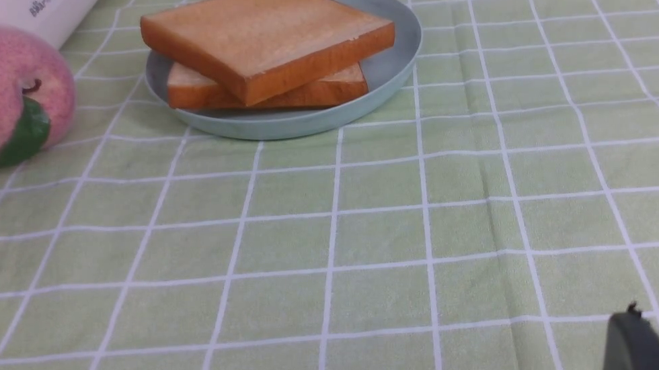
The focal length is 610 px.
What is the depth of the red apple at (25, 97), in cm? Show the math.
True size ≈ 7.3 cm
Opposite edges: (25, 31), (25, 159)
Apparent size = 159 - 31 = 128 px
Depth = focal length × true size / apparent size = 610 × 7.3 / 128 = 34.8 cm
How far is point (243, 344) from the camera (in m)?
0.264
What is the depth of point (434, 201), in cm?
32.1
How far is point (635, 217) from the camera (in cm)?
30.1
